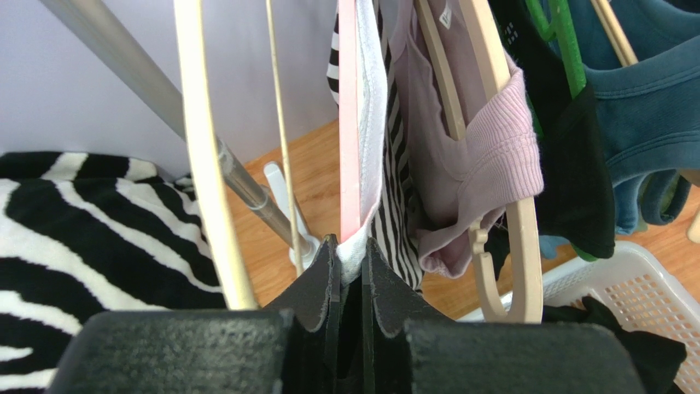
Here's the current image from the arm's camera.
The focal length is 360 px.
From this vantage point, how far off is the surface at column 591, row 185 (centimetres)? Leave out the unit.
20.1
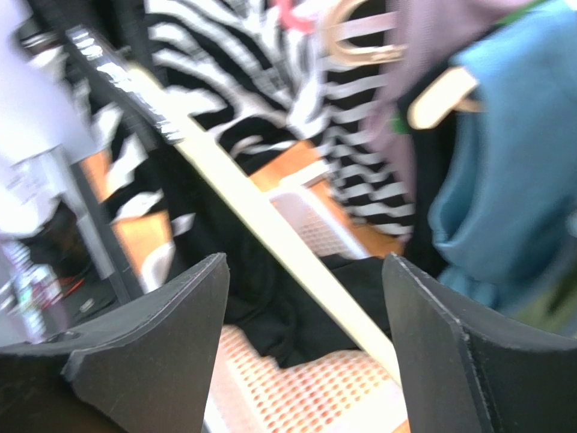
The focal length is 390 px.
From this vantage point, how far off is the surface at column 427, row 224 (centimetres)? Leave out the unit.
45.2
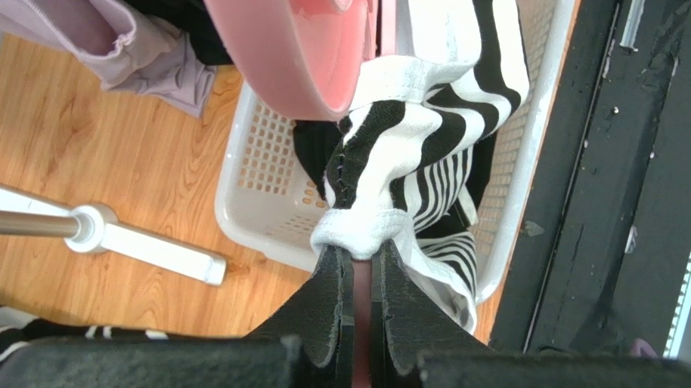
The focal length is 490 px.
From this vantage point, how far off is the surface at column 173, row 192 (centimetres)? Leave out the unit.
59.1
